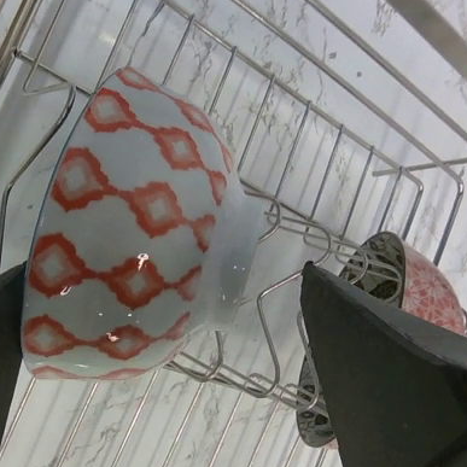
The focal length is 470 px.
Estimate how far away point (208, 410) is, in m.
0.30
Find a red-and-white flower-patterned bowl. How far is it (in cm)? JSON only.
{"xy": [151, 227], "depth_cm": 13.0}
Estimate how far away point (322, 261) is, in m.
0.33
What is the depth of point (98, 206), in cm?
12.7
